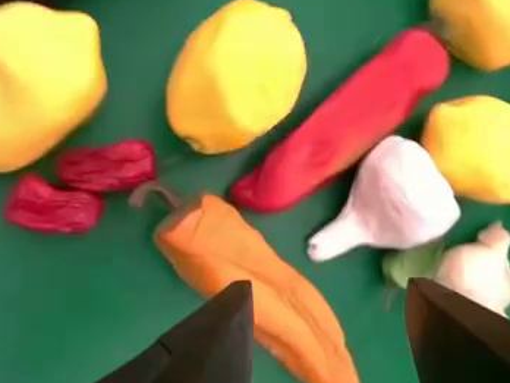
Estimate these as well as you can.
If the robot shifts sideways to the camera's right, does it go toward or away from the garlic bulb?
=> toward
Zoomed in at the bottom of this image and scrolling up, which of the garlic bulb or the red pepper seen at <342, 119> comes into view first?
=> the garlic bulb
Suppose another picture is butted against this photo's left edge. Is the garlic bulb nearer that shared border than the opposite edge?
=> no
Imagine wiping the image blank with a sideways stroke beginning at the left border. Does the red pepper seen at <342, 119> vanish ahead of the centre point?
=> no
